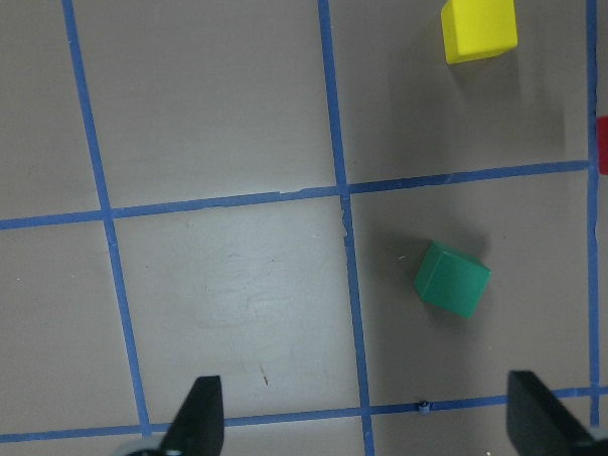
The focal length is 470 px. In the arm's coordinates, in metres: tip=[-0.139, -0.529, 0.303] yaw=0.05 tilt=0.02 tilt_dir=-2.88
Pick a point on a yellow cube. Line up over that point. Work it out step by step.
Yellow cube: at (477, 18)
Where the gripper would land: (346, 237)
Error right in the image ≈ 0.109 m
Error up in the image ≈ 0.190 m
Image right, in the arm's axes = (cos(yaw), sin(yaw)) = (cos(0.05), sin(0.05)) = (0.999, 0.050)
Image up, in the arm's axes = (-sin(yaw), cos(yaw)) = (-0.050, 0.999)
Move = error right * image right + error up * image up = 0.109 * (0.999, 0.050) + 0.190 * (-0.050, 0.999) = (0.099, 0.195) m
Goal = tip + move = (-0.139, -0.529) + (0.099, 0.195) = (-0.040, -0.334) m
Distance to move = sqrt(0.099^2 + 0.195^2) = 0.219 m
Already lined up (within 0.02 m)? 0.219 >= 0.02, so no
